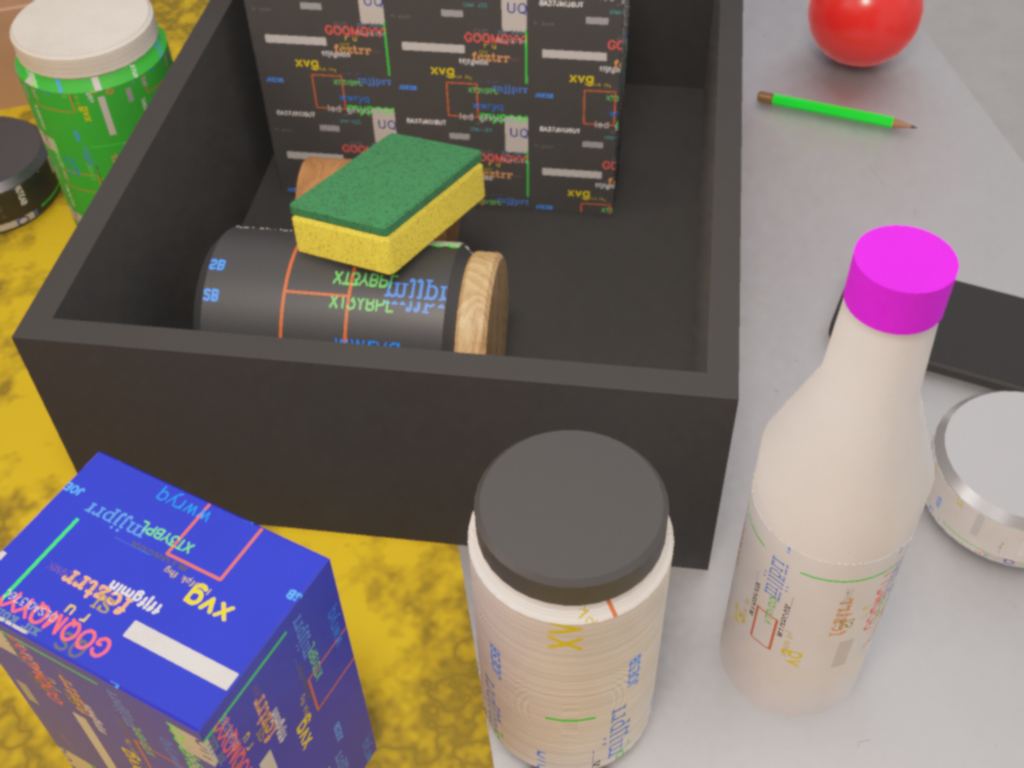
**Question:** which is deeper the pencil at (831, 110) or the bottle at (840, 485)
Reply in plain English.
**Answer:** It would be the pencil.

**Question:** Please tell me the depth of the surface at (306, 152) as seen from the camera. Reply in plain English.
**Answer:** Maybe 28.0in.

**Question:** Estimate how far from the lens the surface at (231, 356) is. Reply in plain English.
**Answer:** The surface at (231, 356) sits about 18.9in away.

